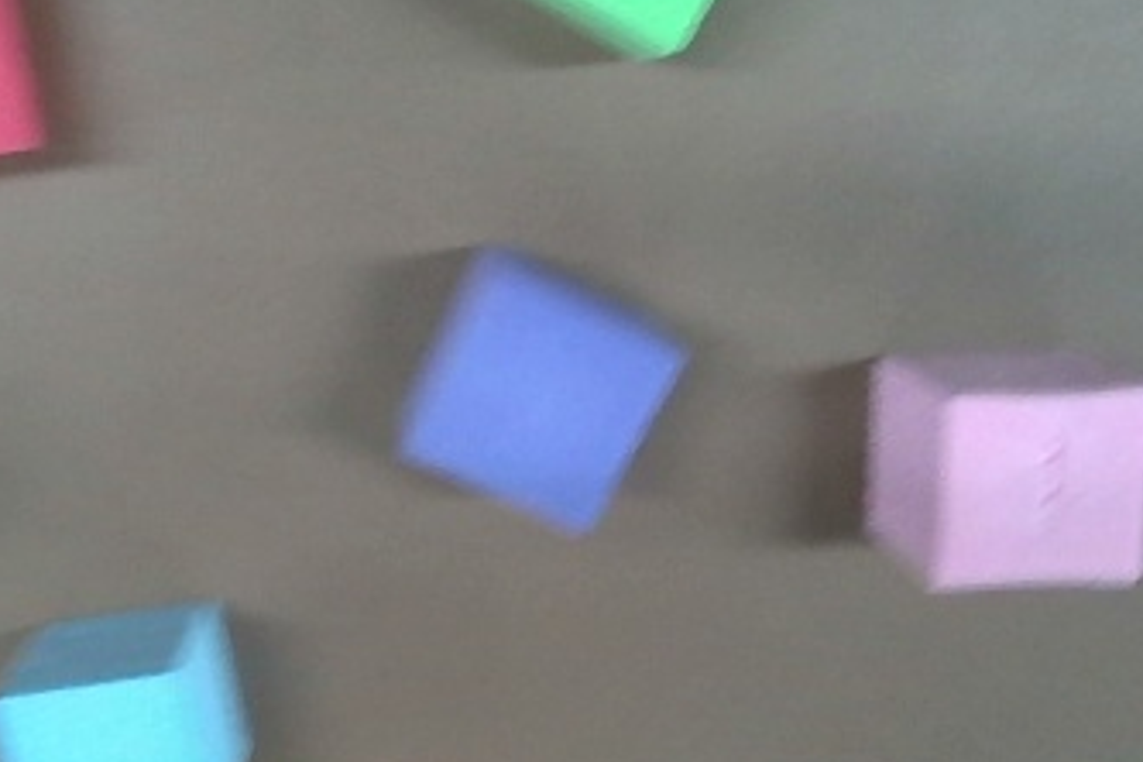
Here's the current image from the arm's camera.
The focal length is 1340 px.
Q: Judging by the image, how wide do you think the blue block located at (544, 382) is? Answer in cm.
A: Roughly 6.7 cm.
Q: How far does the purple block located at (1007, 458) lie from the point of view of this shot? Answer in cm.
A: Roughly 38.9 cm.
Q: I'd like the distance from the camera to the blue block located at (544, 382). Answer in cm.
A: Roughly 38.4 cm.
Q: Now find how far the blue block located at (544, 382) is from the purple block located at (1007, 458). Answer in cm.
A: Roughly 13.9 cm.
